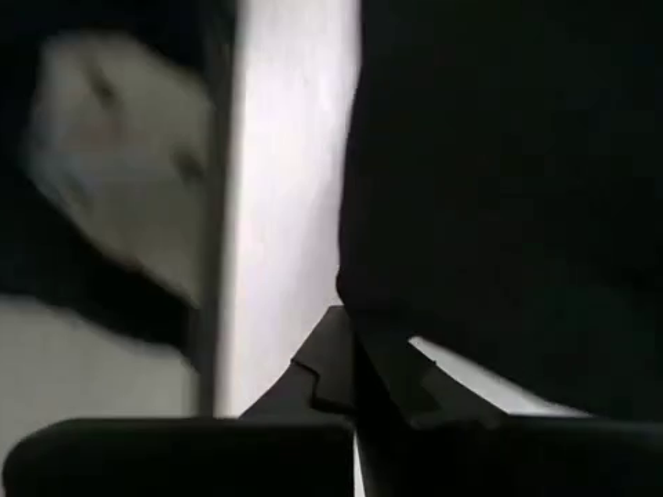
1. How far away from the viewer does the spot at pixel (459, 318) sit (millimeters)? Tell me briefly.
Looks like 237 millimetres.
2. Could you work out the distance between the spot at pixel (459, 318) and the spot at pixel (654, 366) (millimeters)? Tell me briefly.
They're about 92 millimetres apart.
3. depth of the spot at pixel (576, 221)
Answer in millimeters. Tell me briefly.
Looks like 235 millimetres.
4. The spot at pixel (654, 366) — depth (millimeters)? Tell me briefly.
I'd estimate 222 millimetres.
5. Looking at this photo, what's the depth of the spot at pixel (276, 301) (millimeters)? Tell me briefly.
253 millimetres from the camera.
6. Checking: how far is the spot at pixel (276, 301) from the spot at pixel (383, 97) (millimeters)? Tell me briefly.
About 131 millimetres, straight-line.
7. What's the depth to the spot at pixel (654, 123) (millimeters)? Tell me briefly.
The camera is 231 millimetres from the spot at pixel (654, 123).
